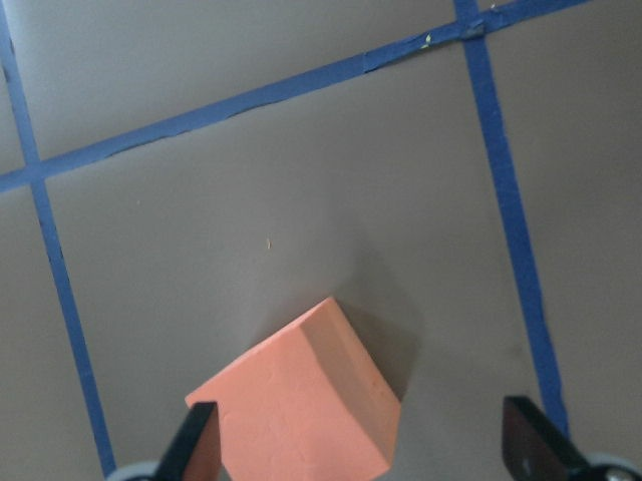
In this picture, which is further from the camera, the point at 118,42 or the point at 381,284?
the point at 118,42

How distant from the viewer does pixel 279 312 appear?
0.240 m

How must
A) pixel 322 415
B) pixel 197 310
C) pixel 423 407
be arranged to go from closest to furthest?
pixel 322 415, pixel 423 407, pixel 197 310

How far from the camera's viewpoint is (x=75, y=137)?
0.260 m

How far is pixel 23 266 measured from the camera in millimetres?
273

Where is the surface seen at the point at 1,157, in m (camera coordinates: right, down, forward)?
(-0.188, -0.049, 0.271)

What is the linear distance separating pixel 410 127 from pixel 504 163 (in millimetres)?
45

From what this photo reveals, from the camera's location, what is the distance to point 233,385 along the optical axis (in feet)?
0.598

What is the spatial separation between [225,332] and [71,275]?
0.322ft

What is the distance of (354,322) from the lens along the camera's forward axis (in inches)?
9.12

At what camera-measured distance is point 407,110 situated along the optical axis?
21.9cm

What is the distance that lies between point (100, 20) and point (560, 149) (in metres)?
0.243

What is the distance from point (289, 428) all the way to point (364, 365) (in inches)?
1.90

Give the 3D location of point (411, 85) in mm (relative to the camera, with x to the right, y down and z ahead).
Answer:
(42, -73, 218)

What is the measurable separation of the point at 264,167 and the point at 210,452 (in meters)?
0.142

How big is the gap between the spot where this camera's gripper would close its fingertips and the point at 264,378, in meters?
0.040

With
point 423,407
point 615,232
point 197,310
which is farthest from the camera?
point 197,310

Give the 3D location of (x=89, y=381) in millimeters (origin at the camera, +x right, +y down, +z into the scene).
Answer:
(-134, 80, 268)

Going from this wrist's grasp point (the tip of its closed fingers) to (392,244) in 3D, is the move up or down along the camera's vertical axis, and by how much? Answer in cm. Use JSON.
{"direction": "up", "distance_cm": 5.7}

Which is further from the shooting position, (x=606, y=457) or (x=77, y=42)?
(x=77, y=42)

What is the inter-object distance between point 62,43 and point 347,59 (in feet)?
0.531

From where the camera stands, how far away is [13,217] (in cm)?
27.2

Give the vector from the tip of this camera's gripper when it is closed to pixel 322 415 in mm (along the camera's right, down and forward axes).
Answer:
(-12, 7, 14)

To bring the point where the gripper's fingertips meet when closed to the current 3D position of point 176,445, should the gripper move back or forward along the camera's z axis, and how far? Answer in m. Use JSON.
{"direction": "back", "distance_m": 0.042}

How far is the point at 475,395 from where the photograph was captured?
8.70 inches

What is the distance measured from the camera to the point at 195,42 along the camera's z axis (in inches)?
9.47

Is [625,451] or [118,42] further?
[118,42]
